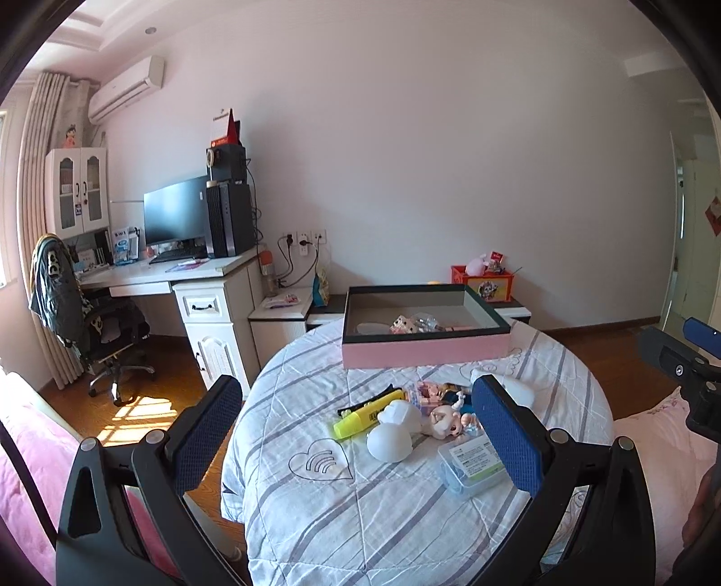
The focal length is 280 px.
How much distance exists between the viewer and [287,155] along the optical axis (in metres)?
1.406

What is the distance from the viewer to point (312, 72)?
4.045 feet

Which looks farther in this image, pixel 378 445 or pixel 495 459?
pixel 378 445

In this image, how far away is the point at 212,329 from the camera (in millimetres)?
1179

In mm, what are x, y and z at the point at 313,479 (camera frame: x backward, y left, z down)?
(-236, 42, 186)

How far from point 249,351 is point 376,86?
1.624 m

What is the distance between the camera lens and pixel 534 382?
0.346m

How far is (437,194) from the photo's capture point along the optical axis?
145.4 centimetres

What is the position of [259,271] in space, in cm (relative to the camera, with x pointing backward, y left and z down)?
(-148.2, 52.9, -14.4)

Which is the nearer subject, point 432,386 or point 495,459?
point 495,459

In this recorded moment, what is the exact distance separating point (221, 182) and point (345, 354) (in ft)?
3.864

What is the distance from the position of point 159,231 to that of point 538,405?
1.937 meters

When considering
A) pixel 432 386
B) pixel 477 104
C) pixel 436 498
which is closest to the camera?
pixel 436 498

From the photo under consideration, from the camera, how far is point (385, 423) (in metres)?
0.270

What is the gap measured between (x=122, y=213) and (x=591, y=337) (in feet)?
12.711

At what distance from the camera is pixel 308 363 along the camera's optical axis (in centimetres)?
44.4

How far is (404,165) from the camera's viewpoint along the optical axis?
1.409 m
